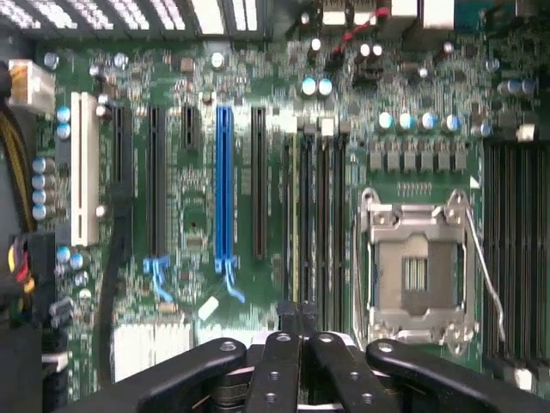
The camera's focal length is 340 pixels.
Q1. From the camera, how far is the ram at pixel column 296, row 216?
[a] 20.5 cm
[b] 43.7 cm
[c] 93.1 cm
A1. [a] 20.5 cm

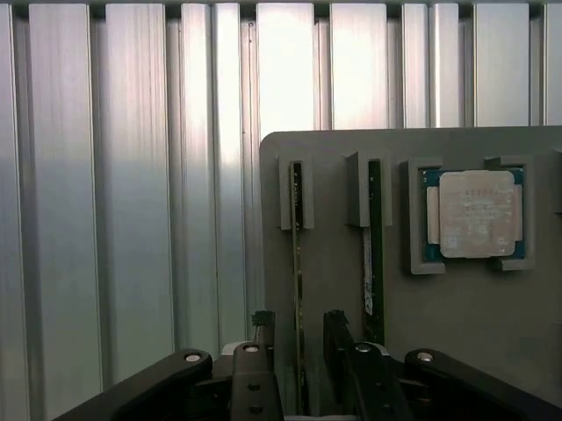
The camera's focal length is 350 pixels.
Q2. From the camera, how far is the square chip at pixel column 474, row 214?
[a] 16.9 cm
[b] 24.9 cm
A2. [a] 16.9 cm

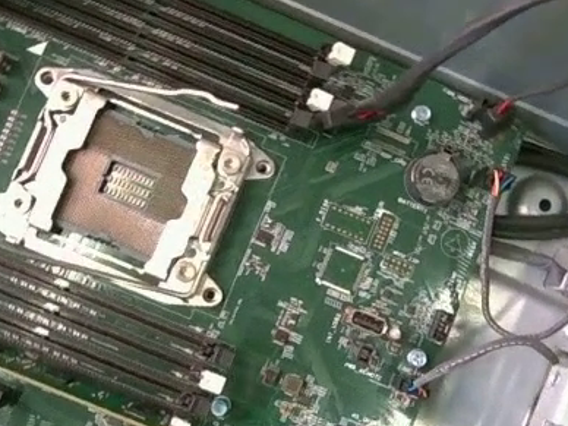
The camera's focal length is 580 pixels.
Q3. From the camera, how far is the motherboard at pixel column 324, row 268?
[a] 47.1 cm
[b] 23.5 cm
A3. [b] 23.5 cm

